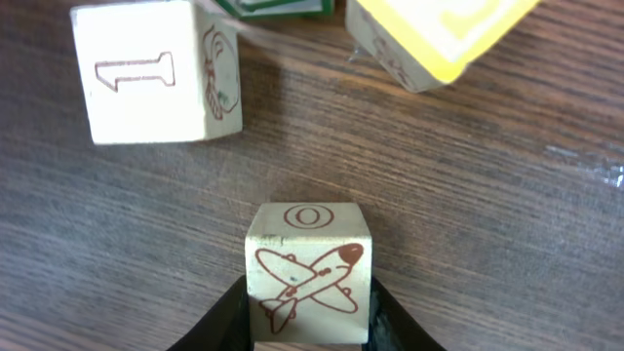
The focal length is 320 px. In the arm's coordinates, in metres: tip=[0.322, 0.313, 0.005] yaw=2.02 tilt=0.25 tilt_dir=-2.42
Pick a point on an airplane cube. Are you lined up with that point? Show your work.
Airplane cube: pixel (307, 268)
Spot straight below the gripper: (308, 290)
Offset right in the picture: about 0.000 m
Offset up in the picture: about 0.014 m
Picture right, in the arm's axes = (cos(yaw), sin(yaw)) = (cos(2.02), sin(2.02)) = (-0.434, 0.901)
Picture up, in the arm's axes = (-sin(yaw), cos(yaw)) = (-0.901, -0.434)
Move = offset right * picture right + offset up * picture up = 0.000 * (-0.434, 0.901) + 0.014 * (-0.901, -0.434) = (-0.013, -0.006) m
Goal = tip + move = (0.322, 0.313) + (-0.013, -0.006) = (0.309, 0.307) m
Length of the move = sqrt((-0.013)^2 + (-0.006)^2) = 0.014 m
Lined up (within 0.02 m)? 0.014 < 0.02, so yes
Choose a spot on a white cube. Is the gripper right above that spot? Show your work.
White cube: pixel (147, 82)
Spot straight below the gripper: (308, 290)
Offset right in the picture: about -0.035 m
Offset up in the picture: about 0.059 m
Picture right, in the arm's axes = (cos(yaw), sin(yaw)) = (cos(2.02), sin(2.02)) = (-0.434, 0.901)
Picture up, in the arm's axes = (-sin(yaw), cos(yaw)) = (-0.901, -0.434)
Move = offset right * picture right + offset up * picture up = -0.035 * (-0.434, 0.901) + 0.059 * (-0.901, -0.434) = (-0.038, -0.057) m
Goal = tip + move = (0.322, 0.313) + (-0.038, -0.057) = (0.284, 0.256) m
Length of the move = sqrt((-0.038)^2 + (-0.057)^2) = 0.069 m
Lined up (within 0.02 m)? 0.069 >= 0.02, so no
